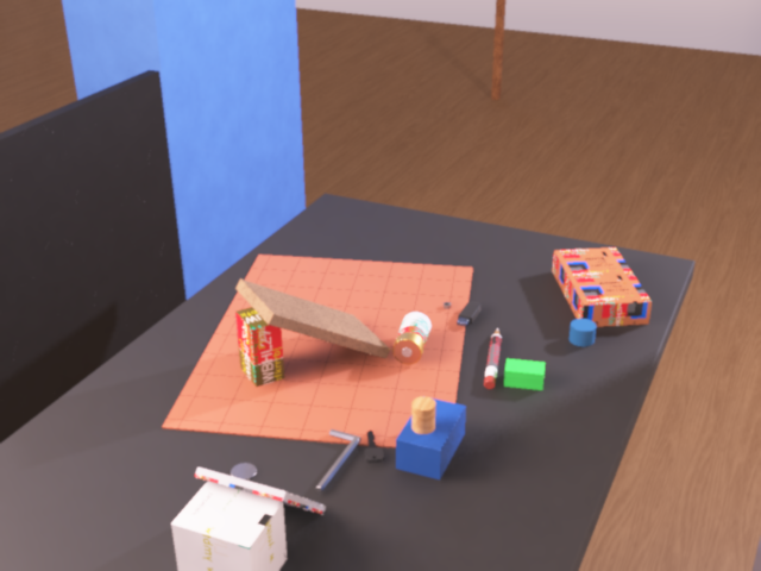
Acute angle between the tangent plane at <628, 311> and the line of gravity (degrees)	0 deg
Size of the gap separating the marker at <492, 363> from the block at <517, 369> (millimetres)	9 millimetres
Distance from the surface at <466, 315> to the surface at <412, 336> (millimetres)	109 millimetres
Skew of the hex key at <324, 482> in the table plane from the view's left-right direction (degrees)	66 deg
